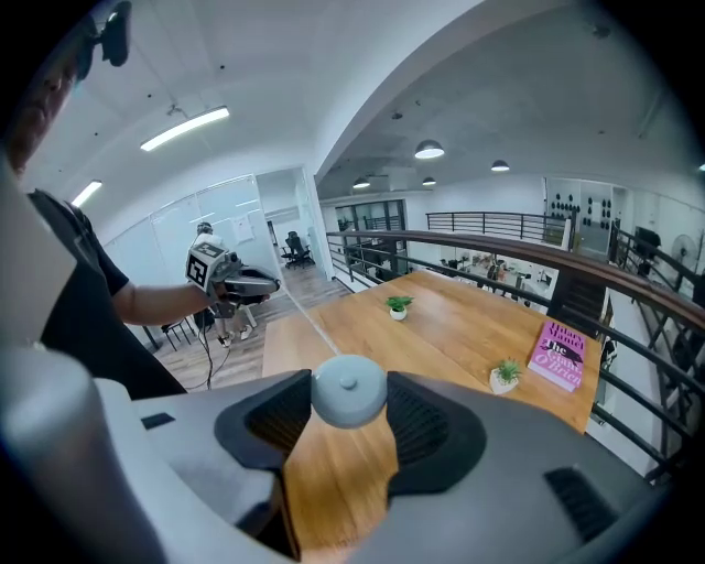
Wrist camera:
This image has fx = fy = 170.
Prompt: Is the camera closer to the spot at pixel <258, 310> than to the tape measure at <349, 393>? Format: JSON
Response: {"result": false}

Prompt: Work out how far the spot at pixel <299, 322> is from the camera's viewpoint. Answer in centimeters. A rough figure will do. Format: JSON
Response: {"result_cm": 75}

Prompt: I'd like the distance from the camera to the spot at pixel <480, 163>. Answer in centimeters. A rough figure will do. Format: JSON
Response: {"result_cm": 385}

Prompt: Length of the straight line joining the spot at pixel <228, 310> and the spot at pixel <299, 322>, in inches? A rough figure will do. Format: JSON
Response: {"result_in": 18}

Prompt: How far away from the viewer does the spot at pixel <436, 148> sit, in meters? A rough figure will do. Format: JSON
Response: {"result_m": 2.03}

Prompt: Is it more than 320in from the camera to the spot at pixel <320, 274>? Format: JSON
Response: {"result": false}

